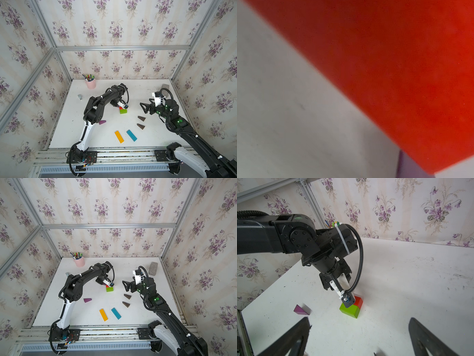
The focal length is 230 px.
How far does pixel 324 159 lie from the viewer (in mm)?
105

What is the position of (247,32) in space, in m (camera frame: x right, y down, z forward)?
(-0.030, -0.015, 0.079)

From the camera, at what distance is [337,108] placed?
8.6 centimetres

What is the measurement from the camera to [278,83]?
0.087m

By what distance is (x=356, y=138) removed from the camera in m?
0.093

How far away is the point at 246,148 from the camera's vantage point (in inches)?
4.46

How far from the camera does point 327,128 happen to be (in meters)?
0.094

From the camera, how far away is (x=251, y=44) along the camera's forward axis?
0.265 feet

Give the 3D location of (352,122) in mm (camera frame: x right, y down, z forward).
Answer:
(0, 12, 88)

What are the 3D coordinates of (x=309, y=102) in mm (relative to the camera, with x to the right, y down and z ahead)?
(-15, 5, 88)

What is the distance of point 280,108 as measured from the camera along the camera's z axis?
0.307ft

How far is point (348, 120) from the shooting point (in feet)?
0.290
